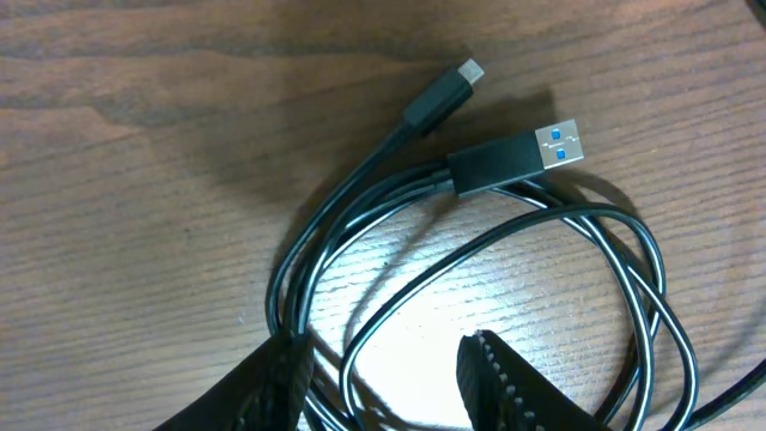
For the arm to point straight at the black USB plug at (491, 165), its up/down shift in the gripper's own frame is 1.3 inches up.
In the pointing direction, the distance still to close between the jaws and the black USB plug at (491, 165) is 1.6 inches.
The black USB plug at (491, 165) lies to the gripper's right.
